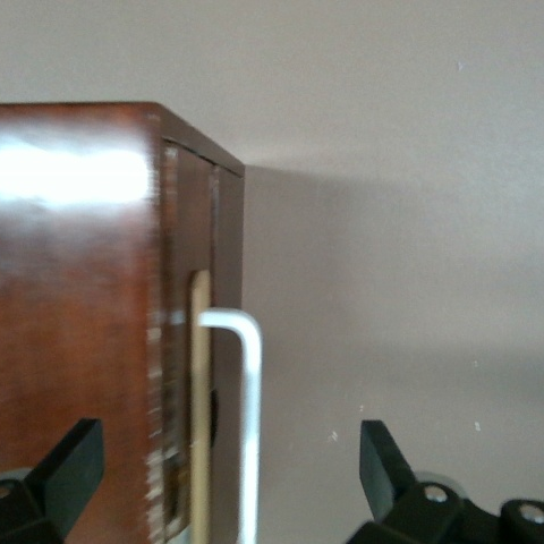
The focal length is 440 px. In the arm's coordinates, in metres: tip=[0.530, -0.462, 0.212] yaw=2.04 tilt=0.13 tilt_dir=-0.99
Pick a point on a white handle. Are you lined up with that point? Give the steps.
White handle: at (248, 421)
Going straight down, the gripper lands at: (256, 381)
Error right in the picture ≈ -0.006 m
Error up in the picture ≈ -0.024 m
Picture right, in the arm's axes = (cos(yaw), sin(yaw)) = (cos(2.04), sin(2.04)) = (-0.452, 0.892)
Picture up, in the arm's axes = (-sin(yaw), cos(yaw)) = (-0.892, -0.452)
Move = error right · picture right + error up · picture up = -0.006 · (-0.452, 0.892) + (-0.024) · (-0.892, -0.452) = (0.024, 0.005) m
New position = tip + move = (0.530, -0.462) + (0.024, 0.005) = (0.554, -0.457) m
Distance to move = √(0.024² + 0.005²) = 0.025 m
Lined up (within 0.02 m)? 0.025 ≥ 0.02, so no
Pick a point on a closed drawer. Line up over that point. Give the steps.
Closed drawer: at (197, 340)
Going straight down, the gripper lands at: (256, 381)
Error right in the picture ≈ -0.026 m
Error up in the picture ≈ 0.026 m
Picture right, in the arm's axes = (cos(yaw), sin(yaw)) = (cos(2.04), sin(2.04)) = (-0.452, 0.892)
Picture up, in the arm's axes = (-sin(yaw), cos(yaw)) = (-0.892, -0.452)
Move = error right · picture right + error up · picture up = -0.026 · (-0.452, 0.892) + 0.026 · (-0.892, -0.452) = (-0.011, -0.035) m
New position = tip + move = (0.530, -0.462) + (-0.011, -0.035) = (0.519, -0.497) m
Distance to move = √((-0.011)² + (-0.035)²) = 0.037 m
Lined up before moving (within 0.02 m)? 0.037 ≥ 0.02, so no
